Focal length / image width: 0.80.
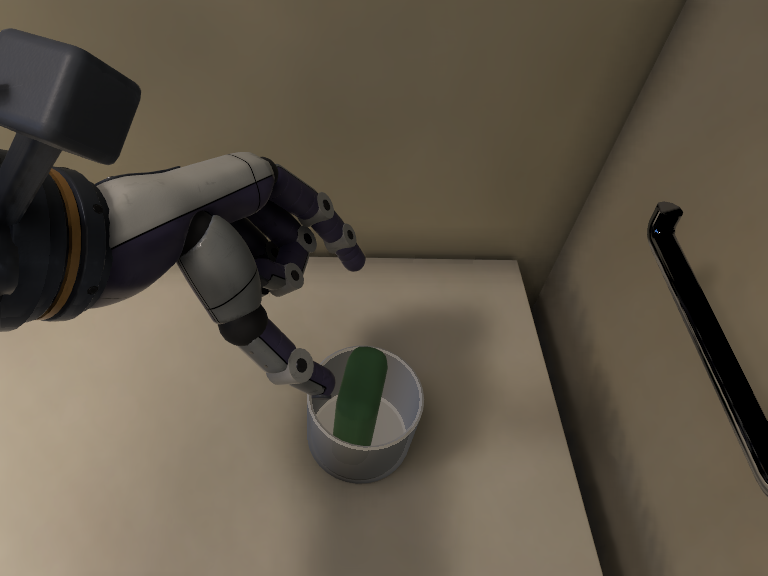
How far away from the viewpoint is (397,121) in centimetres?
45.4

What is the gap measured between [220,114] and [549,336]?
0.370 meters

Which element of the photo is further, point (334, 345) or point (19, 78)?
point (334, 345)

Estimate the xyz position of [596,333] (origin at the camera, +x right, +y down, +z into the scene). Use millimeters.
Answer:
(176, 38, 513)

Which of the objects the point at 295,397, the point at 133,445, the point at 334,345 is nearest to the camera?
the point at 133,445

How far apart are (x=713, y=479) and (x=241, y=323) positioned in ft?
0.956

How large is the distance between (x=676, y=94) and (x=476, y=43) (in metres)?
0.136

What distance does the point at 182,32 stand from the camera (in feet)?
1.274

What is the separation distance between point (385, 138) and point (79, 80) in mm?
343

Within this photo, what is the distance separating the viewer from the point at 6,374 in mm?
456

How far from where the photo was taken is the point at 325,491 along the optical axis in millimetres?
429

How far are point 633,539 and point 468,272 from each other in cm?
25.3

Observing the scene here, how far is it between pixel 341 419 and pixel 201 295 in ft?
0.487

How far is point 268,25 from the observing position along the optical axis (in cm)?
38.9

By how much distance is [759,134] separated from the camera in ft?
1.089

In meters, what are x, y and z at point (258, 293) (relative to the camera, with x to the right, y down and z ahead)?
(-0.056, 0.002, 0.276)

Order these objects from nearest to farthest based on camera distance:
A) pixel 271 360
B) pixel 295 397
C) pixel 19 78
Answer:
pixel 19 78
pixel 271 360
pixel 295 397

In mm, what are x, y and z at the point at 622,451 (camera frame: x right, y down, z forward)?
(181, 124, 469)

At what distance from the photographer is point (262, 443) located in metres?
0.445

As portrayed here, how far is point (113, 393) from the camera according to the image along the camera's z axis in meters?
0.456

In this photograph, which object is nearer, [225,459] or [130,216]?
[130,216]

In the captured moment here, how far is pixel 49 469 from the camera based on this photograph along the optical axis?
1.369 ft

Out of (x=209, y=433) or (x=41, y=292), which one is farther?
(x=209, y=433)
